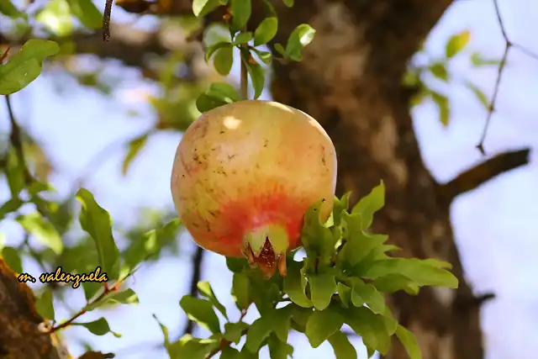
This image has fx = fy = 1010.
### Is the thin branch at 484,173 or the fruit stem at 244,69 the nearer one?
fruit stem

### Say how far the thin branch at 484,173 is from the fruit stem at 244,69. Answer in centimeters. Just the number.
28.4

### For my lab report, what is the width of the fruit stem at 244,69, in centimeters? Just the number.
0.3

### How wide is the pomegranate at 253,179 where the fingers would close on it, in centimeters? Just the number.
7.9

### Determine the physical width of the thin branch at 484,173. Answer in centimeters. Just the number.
1.3

